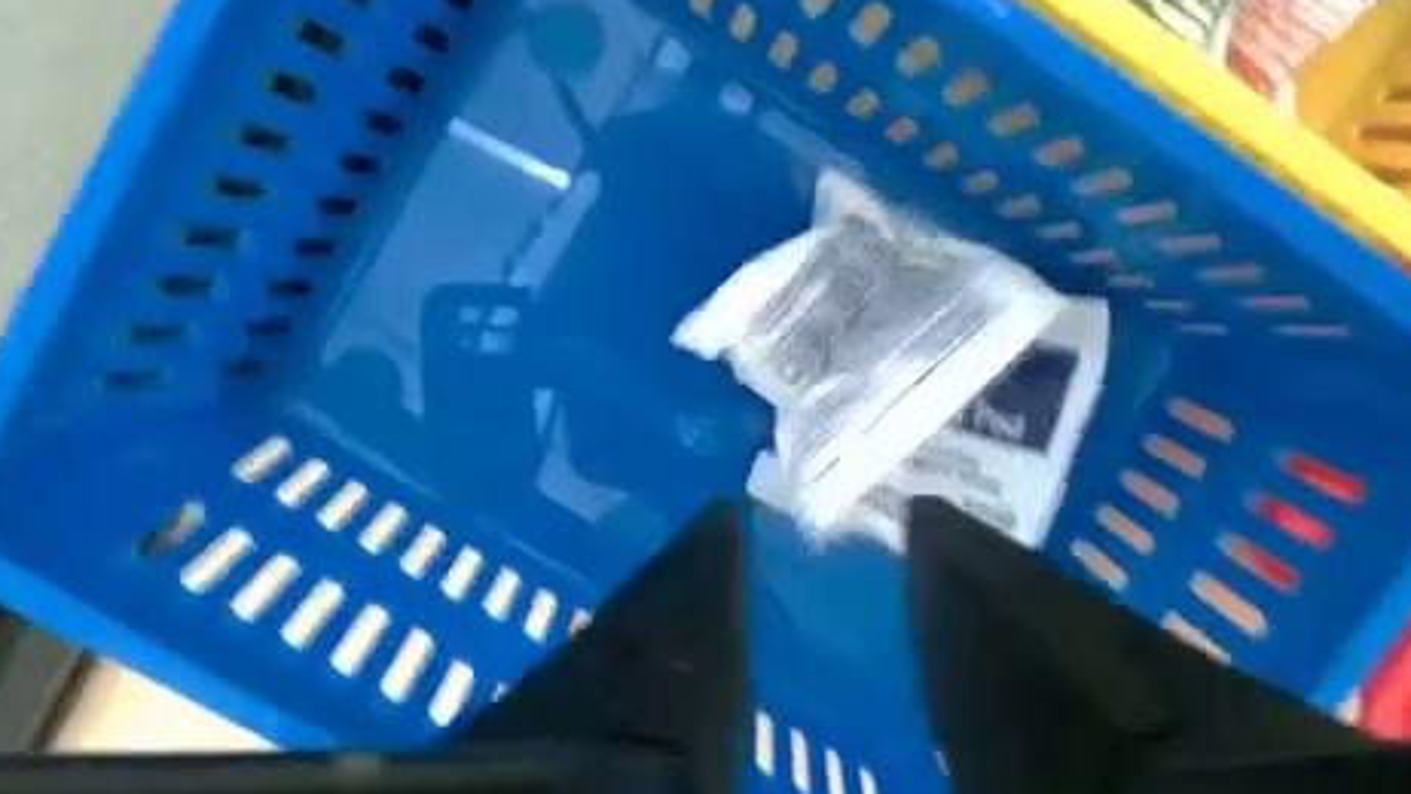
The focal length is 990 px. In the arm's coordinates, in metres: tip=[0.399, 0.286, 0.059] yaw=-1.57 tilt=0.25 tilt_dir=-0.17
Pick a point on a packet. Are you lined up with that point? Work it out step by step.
Packet: at (902, 364)
Spot straight below the gripper: (779, 453)
Error right in the picture ≈ 0.017 m
Error up in the picture ≈ 0.015 m
Picture right, in the arm's axes = (cos(yaw), sin(yaw)) = (cos(-1.57), sin(-1.57)) = (0.001, -1.000)
Picture up, in the arm's axes = (-sin(yaw), cos(yaw)) = (1.000, 0.001)
Move = error right * picture right + error up * picture up = 0.017 * (0.001, -1.000) + 0.015 * (1.000, 0.001) = (0.015, -0.017) m
Target = tip + move = (0.399, 0.286) + (0.015, -0.017) = (0.414, 0.269) m
Distance to move = sqrt(0.015^2 + (-0.017)^2) = 0.023 m
Lined up (within 0.02 m)? 0.023 >= 0.02, so no
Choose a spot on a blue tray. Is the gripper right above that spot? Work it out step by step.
Blue tray: at (322, 322)
Spot straight below the gripper: (779, 453)
Error right in the picture ≈ -0.071 m
Error up in the picture ≈ 0.021 m
Picture right, in the arm's axes = (cos(yaw), sin(yaw)) = (cos(-1.57), sin(-1.57)) = (0.001, -1.000)
Picture up, in the arm's axes = (-sin(yaw), cos(yaw)) = (1.000, 0.001)
Move = error right * picture right + error up * picture up = -0.071 * (0.001, -1.000) + 0.021 * (1.000, 0.001) = (0.021, 0.071) m
Target = tip + move = (0.399, 0.286) + (0.021, 0.071) = (0.420, 0.357) m
Distance to move = sqrt(0.021^2 + 0.071^2) = 0.074 m
Lined up (within 0.02 m)? 0.074 >= 0.02, so no
